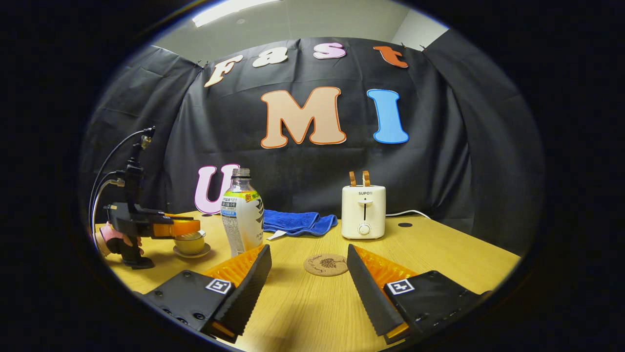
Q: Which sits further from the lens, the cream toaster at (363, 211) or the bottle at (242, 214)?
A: the cream toaster
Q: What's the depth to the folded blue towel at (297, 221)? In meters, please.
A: 0.552 m
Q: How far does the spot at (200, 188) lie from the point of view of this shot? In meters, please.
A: 0.718 m
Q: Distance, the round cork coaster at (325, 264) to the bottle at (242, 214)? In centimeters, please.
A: 20.3 cm
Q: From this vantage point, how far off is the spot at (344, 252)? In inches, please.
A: 13.2 in
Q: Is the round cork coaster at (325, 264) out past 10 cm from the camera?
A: yep
